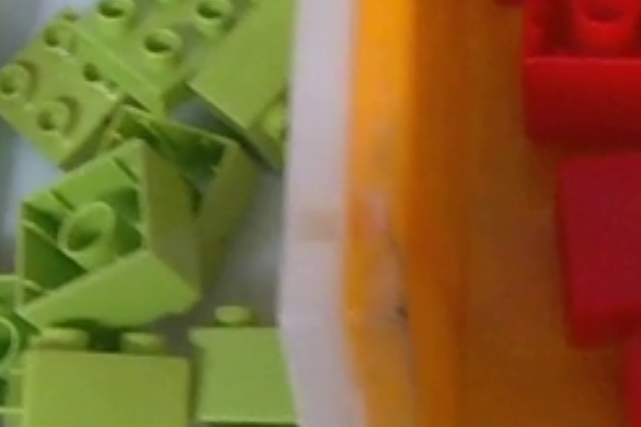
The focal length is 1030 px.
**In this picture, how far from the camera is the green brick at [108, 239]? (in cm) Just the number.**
20.4

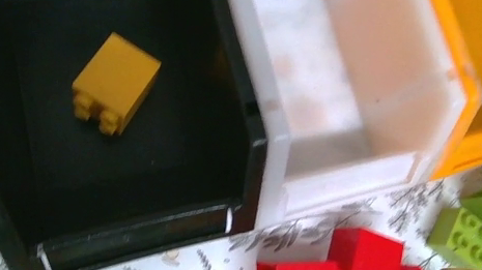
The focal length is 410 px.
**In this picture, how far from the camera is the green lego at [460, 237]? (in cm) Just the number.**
26.5

